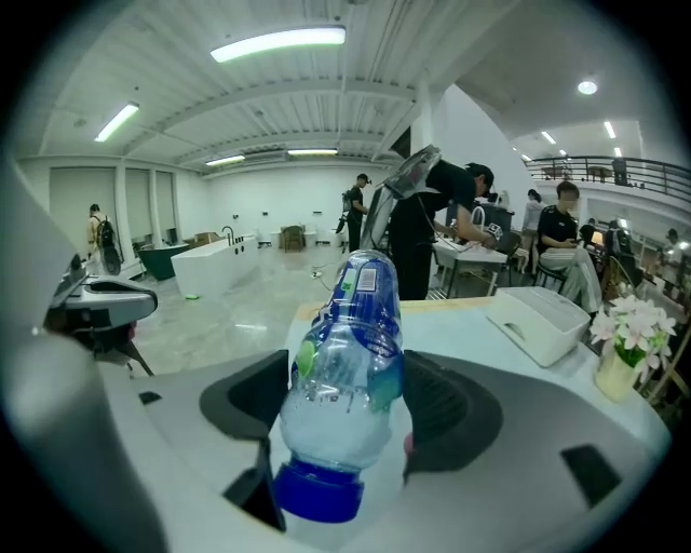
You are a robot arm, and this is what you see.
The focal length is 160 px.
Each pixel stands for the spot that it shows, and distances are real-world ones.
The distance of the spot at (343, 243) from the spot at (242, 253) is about 3.24 meters.
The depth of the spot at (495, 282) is 0.98 meters.
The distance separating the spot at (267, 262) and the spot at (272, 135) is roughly 2.90 meters.
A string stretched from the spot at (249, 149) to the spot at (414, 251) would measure 4.99 meters.
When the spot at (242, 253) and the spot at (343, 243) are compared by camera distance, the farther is the spot at (343, 243).
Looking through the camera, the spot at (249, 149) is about 3.35 meters away.
